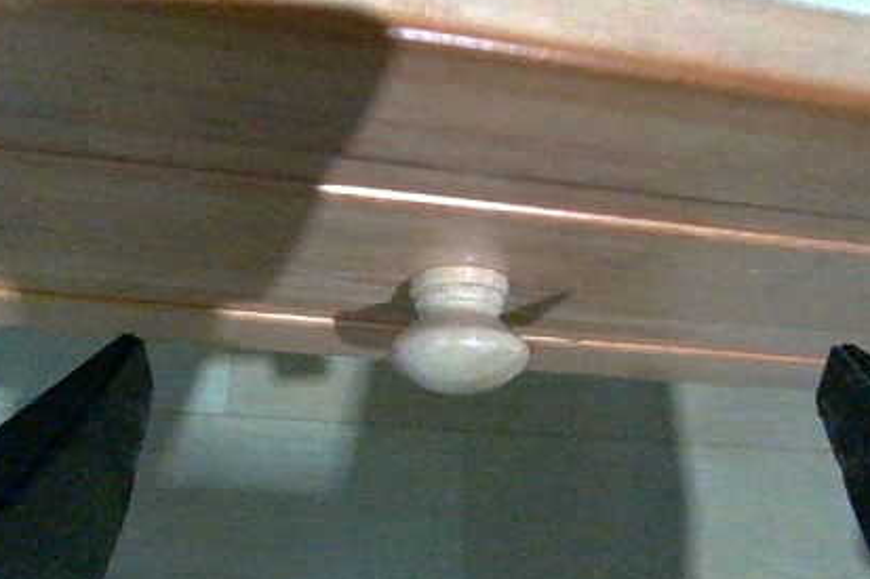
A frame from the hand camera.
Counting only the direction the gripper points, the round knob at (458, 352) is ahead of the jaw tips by 0.7 inches.
